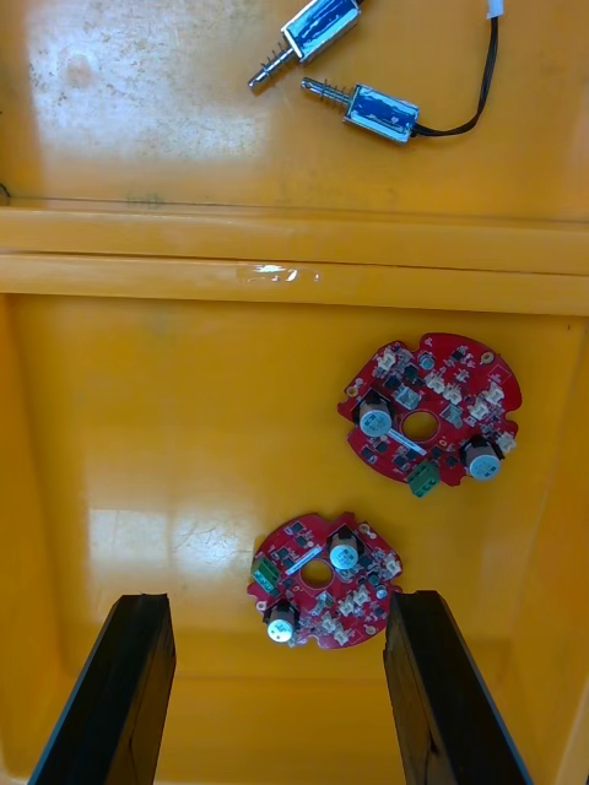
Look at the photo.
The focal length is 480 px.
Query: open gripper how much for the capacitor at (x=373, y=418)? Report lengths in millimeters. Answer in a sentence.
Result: A gripper closing on the capacitor at (x=373, y=418) needs an opening of about 16 mm.
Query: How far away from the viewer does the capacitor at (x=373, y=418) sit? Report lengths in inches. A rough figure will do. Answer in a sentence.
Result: The capacitor at (x=373, y=418) sits 10 in from the camera.
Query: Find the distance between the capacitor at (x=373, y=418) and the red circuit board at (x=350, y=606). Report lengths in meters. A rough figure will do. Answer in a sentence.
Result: The straight-line distance between the capacitor at (x=373, y=418) and the red circuit board at (x=350, y=606) is 0.13 m.
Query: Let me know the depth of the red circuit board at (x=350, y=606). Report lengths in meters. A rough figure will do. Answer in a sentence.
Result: The estimated depth of the red circuit board at (x=350, y=606) from the camera is 0.29 m.
